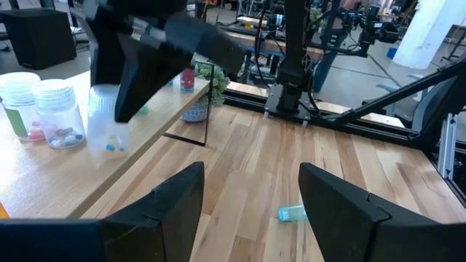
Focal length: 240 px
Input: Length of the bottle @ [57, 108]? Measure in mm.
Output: 67 millimetres
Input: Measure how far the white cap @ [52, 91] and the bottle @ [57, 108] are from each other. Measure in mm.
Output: 16 millimetres
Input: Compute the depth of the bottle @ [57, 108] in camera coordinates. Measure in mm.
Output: 216 millimetres
